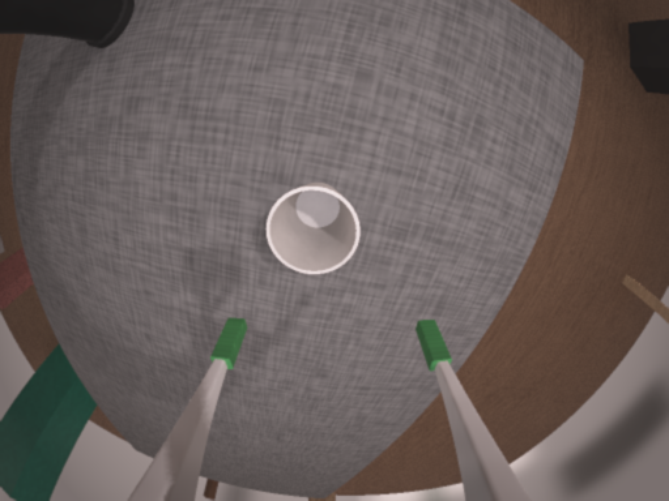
How far is the cup at (312, 228) from where the picture was taken in millimetres? Digits only. -> 293
Camera distance of point (571, 90) in millimetres? Digits only. -> 210
Tell me the distance from the viewpoint to point (205, 189). (in millimetres) Digits only. -> 278
I need to know: is point (434, 9) nearer the camera than point (532, 230) is? (yes/no) -> yes
distance from camera to point (63, 176) in millimetres? Digits only. -> 252
between point (259, 61) and point (549, 165) which is further from camera -> point (549, 165)
Between point (571, 90) and point (532, 230), how far is it in millimetres? Digits only. -> 226
Based on this photo, what's the distance between the cup at (312, 228) and point (259, 61) in millimetres? Digits only. -> 199
